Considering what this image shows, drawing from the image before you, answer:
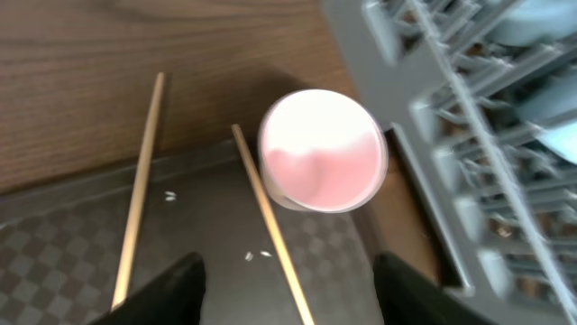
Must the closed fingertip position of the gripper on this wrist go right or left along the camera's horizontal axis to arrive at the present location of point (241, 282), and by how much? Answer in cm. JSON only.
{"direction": "left", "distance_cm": 3.7}

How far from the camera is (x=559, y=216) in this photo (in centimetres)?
28.0

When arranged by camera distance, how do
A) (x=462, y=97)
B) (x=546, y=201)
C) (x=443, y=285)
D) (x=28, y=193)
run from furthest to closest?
(x=546, y=201), (x=443, y=285), (x=28, y=193), (x=462, y=97)

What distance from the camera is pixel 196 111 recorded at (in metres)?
0.26

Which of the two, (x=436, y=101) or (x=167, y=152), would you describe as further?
(x=167, y=152)

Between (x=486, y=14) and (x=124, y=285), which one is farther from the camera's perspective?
(x=486, y=14)

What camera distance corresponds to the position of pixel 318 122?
20.3 cm

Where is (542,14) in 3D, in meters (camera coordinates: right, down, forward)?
(0.222, -0.130, 0.256)

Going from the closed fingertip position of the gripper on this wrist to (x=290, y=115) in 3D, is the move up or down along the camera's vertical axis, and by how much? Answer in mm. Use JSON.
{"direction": "up", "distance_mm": 63}

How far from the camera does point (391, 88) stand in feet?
0.80

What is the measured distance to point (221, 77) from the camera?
0.27 metres

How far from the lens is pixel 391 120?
0.834 ft

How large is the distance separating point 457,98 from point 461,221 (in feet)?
0.30

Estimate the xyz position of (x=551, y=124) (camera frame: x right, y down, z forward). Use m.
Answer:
(0.223, -0.033, 0.248)

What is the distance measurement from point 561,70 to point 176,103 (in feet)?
1.14

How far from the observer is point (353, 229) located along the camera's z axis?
252 millimetres

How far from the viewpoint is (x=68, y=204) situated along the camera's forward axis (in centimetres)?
21.5

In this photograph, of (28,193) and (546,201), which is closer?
(28,193)

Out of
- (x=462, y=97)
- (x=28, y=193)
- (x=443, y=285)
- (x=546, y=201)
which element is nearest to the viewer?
(x=462, y=97)

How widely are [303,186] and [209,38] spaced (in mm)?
165

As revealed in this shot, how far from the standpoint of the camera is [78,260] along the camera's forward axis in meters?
0.21

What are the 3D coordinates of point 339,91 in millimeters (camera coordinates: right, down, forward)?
(48, -70, 288)

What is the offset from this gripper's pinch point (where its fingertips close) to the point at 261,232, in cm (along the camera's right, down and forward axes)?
(-2.2, 2.2, 14.1)

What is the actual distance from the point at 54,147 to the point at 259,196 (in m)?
0.16

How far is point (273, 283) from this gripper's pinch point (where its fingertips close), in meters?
0.15

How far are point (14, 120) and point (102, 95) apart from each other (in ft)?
0.21

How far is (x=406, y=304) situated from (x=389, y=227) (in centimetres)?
20.3
